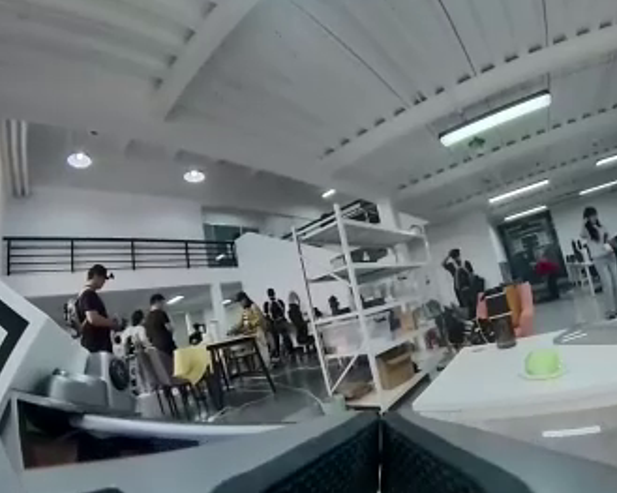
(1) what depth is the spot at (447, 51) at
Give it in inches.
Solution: 76.4 inches.
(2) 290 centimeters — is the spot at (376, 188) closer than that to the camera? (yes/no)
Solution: No.
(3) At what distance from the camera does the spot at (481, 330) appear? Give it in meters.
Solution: 1.918 meters.
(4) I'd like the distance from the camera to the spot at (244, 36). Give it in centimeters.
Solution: 177.7 centimeters.
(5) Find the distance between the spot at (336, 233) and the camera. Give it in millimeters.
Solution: 2911 millimeters.
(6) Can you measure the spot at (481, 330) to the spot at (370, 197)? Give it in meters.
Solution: 2.794 meters.
